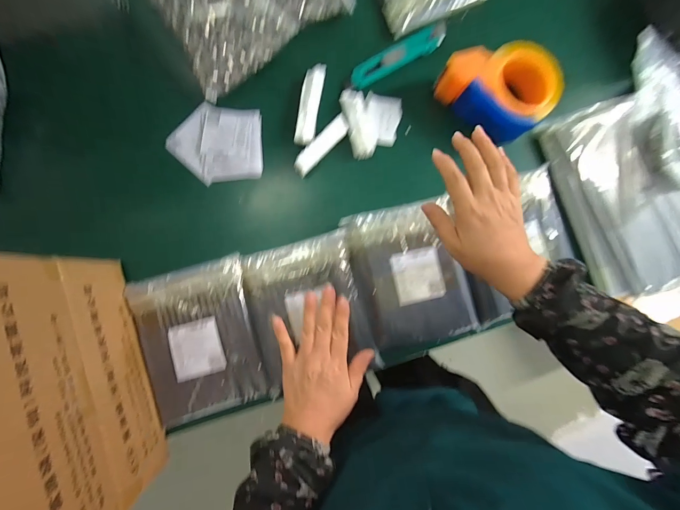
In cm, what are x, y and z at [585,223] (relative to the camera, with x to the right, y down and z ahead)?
(34.4, -4.4, 44.2)

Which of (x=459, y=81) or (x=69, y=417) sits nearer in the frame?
(x=69, y=417)

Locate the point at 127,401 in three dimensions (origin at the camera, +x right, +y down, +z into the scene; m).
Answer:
(-0.238, 0.165, 0.354)

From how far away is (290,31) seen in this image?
41.3 cm

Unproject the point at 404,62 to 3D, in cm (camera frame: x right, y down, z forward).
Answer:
(9.0, -26.8, 43.9)

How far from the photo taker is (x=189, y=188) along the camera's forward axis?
1.890ft

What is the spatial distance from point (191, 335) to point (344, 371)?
0.20 metres

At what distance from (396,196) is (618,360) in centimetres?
37.6

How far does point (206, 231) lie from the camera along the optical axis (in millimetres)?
610

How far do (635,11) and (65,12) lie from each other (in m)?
0.79

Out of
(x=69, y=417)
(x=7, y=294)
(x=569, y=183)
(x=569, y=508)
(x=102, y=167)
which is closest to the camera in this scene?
(x=569, y=508)

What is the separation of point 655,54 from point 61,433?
76.0 centimetres

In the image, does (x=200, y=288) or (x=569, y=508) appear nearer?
(x=569, y=508)

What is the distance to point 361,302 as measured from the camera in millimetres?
418

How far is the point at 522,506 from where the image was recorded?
18.8 cm

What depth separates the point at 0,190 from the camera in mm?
421

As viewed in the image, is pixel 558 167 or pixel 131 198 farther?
pixel 131 198

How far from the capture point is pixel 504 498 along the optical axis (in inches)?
7.73

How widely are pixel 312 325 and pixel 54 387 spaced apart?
8.95 inches

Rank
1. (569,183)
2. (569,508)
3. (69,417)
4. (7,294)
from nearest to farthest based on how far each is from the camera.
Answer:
1. (569,508)
2. (7,294)
3. (69,417)
4. (569,183)

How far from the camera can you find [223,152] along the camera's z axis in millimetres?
431

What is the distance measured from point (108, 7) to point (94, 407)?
0.49 meters

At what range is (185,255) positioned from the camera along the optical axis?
610 millimetres
